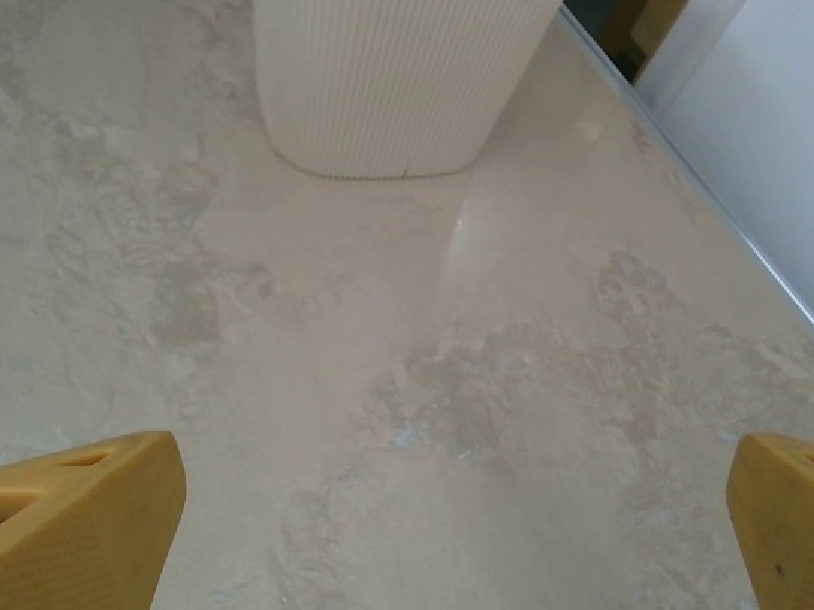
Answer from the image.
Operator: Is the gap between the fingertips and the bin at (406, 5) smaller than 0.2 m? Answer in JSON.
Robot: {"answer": false}
